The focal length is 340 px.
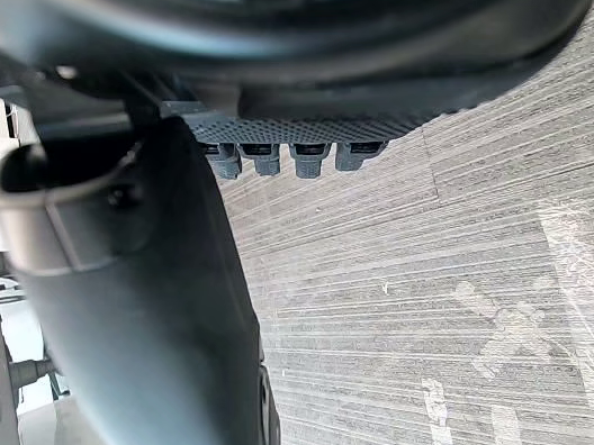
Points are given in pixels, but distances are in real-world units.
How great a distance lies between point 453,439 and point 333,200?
0.55 m

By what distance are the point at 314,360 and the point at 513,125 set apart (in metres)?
0.69

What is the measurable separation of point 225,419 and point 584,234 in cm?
63.0

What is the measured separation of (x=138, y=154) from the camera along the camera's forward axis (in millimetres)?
49

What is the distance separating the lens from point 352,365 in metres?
0.81

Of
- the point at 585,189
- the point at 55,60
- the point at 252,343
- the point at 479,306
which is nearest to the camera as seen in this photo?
the point at 55,60

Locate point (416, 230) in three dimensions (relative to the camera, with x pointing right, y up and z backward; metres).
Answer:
(0.240, -0.017, -0.689)

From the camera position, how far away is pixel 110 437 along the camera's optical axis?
60 mm

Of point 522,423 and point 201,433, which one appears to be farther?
point 522,423

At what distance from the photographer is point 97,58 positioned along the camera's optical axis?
44 millimetres

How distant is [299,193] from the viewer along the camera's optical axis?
35.27 inches

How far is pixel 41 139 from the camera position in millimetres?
48

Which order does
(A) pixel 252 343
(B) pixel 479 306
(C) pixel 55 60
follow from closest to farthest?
(C) pixel 55 60 → (A) pixel 252 343 → (B) pixel 479 306

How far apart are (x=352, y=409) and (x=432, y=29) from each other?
927 millimetres

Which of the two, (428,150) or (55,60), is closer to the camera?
(55,60)

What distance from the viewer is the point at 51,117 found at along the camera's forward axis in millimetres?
47

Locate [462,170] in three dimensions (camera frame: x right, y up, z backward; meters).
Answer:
(0.296, 0.093, -0.623)

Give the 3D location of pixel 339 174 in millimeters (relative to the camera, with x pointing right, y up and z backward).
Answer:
(99, 113, -808)

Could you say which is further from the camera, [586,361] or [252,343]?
[586,361]

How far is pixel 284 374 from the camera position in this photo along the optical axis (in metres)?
0.99

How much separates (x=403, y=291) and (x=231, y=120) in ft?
2.31

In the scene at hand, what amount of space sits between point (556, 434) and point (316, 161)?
0.69 metres

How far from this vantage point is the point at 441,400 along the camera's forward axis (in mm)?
675
